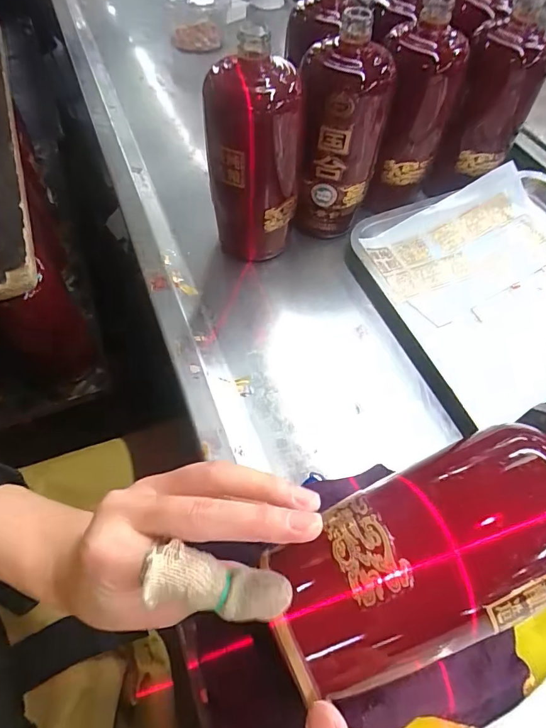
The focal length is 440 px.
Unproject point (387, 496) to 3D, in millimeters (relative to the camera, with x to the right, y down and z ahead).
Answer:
(58, 67, 226)

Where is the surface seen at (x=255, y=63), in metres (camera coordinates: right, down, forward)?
(-0.013, -0.225, 0.331)

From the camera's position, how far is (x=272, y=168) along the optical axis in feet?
1.35

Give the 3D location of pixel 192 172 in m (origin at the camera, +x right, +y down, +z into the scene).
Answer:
(-0.282, -0.674, 1.563)

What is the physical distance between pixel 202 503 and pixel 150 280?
0.29 metres

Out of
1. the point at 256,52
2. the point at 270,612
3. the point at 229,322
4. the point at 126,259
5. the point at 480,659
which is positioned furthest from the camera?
the point at 126,259

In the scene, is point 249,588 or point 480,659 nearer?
point 249,588

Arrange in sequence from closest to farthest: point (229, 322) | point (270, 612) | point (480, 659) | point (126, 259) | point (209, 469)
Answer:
point (270, 612) < point (209, 469) < point (480, 659) < point (229, 322) < point (126, 259)

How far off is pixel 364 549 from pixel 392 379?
0.701 ft

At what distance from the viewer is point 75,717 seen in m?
0.29

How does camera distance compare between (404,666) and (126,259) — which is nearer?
(404,666)

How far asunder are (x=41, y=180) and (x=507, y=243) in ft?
2.09

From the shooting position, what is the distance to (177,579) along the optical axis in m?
0.19

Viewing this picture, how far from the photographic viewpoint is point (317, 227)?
0.47m

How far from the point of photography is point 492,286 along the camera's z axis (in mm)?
451

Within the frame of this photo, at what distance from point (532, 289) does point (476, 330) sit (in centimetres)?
8.7

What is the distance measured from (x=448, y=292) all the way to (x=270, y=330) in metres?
0.19

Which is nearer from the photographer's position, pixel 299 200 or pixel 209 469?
pixel 209 469

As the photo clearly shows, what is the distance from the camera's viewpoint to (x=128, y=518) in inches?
8.24

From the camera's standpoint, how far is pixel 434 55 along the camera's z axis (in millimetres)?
398

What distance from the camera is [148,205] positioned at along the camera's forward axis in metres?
0.51

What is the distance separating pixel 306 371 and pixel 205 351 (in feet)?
0.30

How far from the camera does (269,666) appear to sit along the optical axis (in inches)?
9.40
